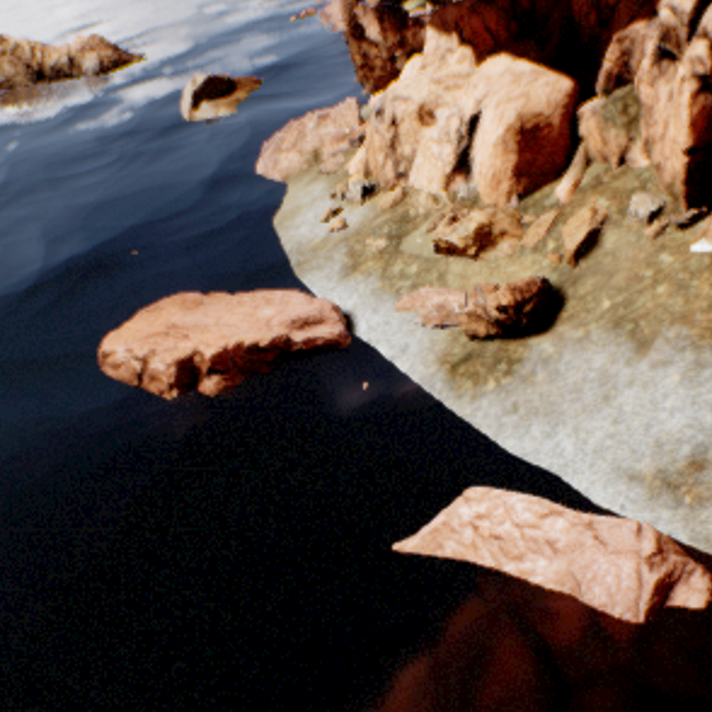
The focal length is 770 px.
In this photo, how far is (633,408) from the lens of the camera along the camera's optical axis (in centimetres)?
1160

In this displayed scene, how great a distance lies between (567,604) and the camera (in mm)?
9549

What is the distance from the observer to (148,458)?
13753 millimetres

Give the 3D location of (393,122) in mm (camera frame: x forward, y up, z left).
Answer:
(19446, 5449, -921)

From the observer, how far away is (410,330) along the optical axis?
15.5 metres

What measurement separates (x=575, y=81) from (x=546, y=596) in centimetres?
1112

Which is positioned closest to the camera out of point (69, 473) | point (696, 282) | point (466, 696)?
point (466, 696)

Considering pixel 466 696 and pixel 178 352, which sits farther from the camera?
pixel 178 352

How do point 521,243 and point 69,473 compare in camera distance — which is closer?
point 69,473

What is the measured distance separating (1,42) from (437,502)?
139 ft

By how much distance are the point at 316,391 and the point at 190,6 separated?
52.1 meters

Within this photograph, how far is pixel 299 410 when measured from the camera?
46.8 feet

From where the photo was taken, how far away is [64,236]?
2397 centimetres

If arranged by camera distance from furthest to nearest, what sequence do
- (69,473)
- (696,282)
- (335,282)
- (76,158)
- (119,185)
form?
1. (76,158)
2. (119,185)
3. (335,282)
4. (69,473)
5. (696,282)

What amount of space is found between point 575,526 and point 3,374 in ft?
43.1

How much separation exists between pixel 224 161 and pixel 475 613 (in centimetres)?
2129

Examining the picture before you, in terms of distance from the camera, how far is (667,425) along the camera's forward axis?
11182 mm

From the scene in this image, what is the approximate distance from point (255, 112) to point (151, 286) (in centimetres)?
1449

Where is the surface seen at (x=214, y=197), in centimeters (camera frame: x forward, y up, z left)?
(2471, 469, 431)

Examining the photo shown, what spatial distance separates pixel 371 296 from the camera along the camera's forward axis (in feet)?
55.5

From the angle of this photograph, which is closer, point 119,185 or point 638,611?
point 638,611

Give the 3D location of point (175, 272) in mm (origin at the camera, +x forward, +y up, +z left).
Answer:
(20492, 2019, 4618)

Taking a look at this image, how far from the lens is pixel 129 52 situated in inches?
1895
